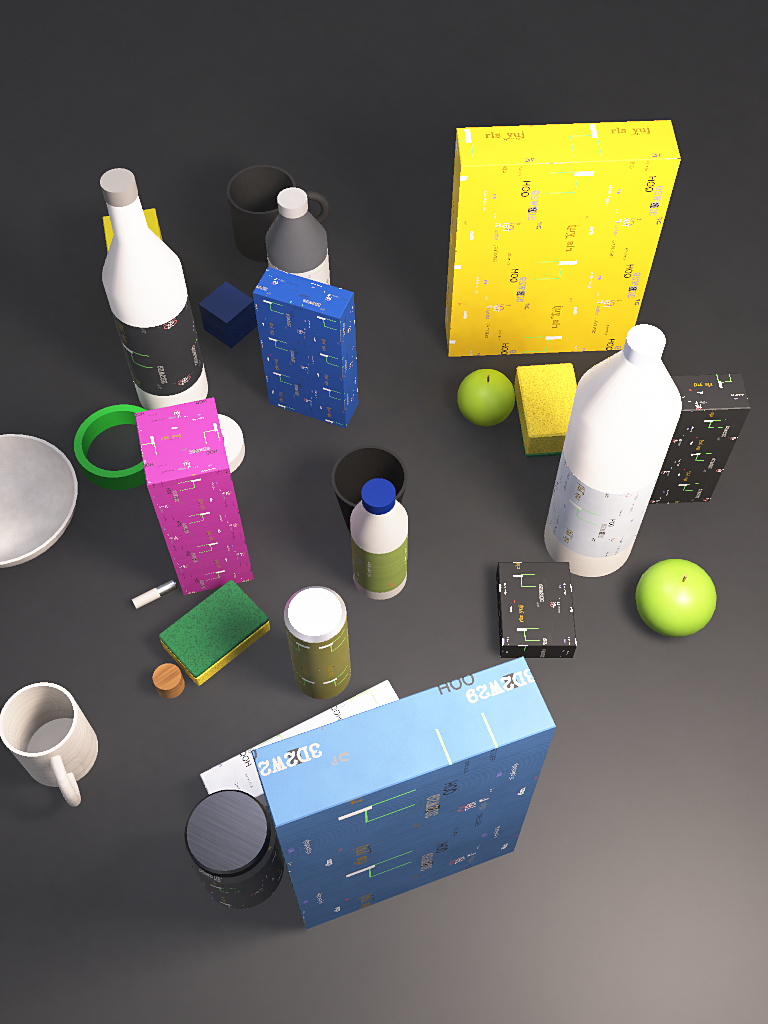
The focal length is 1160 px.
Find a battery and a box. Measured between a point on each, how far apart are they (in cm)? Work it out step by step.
Battery: at (154, 594), depth ≈ 112.4 cm
Box: at (554, 234), depth ≈ 113.0 cm
Difference in the image plane ≈ 52.5 cm
Depth difference = 113.0 − 112.4 = 0.6 cm
Distance = √(difference in the image plane² + depth difference²) = √(52.5² + 0.6²) = 52.5 cm
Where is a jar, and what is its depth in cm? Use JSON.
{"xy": [234, 848], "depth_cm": 89.2}
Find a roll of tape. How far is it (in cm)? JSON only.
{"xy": [89, 435], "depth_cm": 121.9}
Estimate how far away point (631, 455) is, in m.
0.958
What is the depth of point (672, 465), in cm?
112.3
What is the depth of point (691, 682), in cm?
108.3
